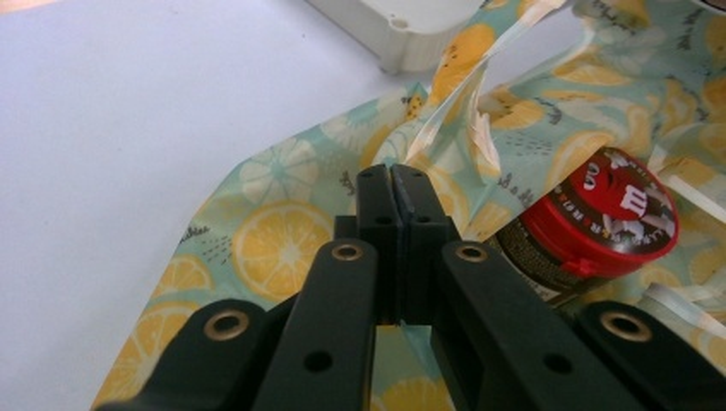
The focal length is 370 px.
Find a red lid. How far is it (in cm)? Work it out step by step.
Position in the image: (598, 225)
Edge pixels: (569, 177), (641, 264)
Apparent span = sqrt((641 - 569)**2 + (264 - 177)**2) = 113 px
Real span ~ 4.2 cm
Depth = focal length * real span / apparent span = 370 * 4.2 / 113 = 13.8 cm
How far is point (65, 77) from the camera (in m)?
0.236
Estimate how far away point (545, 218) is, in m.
0.147
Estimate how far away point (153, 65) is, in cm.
25.4
